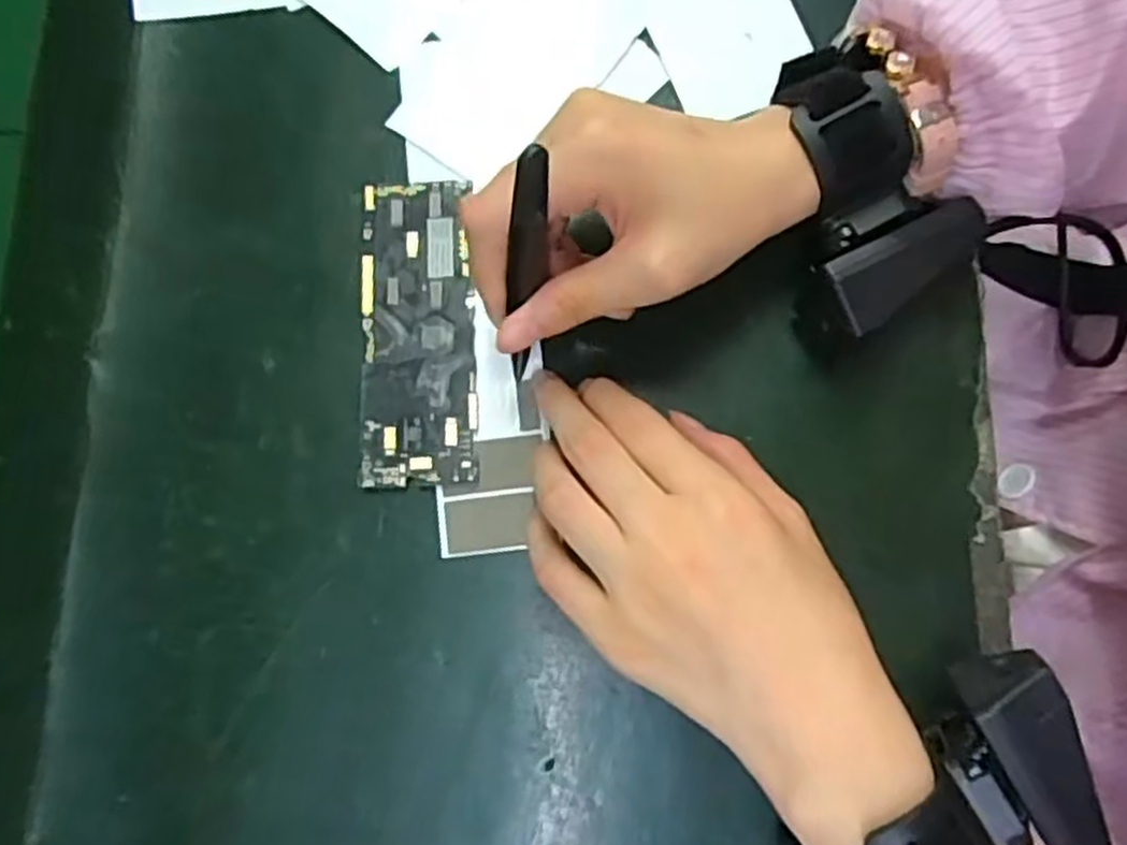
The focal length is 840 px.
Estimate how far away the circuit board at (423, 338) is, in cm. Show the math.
Edge pixels: (418, 186), (416, 488)
Physical span ≈ 11.9 cm
Span in the image = sqrt((418 - 416)^2 + (488 - 186)^2) = 302 px
Distance = focal length * physical span / span in the image = 840 * 11.9 / 302 = 33.1 cm
